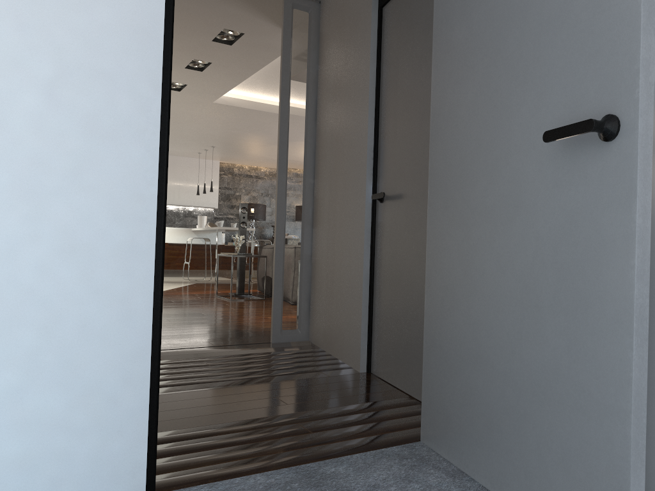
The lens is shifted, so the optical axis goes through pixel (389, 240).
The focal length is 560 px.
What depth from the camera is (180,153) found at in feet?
37.4

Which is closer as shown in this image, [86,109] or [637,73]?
[637,73]

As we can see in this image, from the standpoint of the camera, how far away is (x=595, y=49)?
1.29m

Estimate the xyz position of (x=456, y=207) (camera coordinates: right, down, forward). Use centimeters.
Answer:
(22, -11, 184)

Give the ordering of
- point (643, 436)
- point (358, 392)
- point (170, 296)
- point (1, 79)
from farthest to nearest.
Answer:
point (170, 296) > point (358, 392) > point (1, 79) > point (643, 436)

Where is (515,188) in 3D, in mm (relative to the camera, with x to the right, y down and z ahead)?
(346, -140, 1547)

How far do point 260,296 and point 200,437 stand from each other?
5.78m

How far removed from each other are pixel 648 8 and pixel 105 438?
1.60m

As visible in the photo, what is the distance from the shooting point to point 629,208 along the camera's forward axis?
118 cm

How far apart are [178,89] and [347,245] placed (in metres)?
4.44

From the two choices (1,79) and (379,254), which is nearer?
(1,79)

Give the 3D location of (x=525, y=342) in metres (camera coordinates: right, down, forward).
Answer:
(0.36, 0.27, 1.48)

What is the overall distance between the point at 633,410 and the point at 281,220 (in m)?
3.15

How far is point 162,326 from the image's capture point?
459 cm

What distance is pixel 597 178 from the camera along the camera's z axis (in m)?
1.27

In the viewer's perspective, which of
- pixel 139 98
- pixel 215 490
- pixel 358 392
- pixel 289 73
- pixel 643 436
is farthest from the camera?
pixel 289 73

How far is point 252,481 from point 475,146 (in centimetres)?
119

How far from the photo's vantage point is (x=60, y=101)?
4.42 feet

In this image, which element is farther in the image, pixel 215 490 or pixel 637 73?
pixel 215 490

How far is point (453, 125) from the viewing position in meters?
1.87

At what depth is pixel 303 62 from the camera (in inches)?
162

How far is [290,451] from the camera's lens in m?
1.87

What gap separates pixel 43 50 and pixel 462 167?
1.18 m
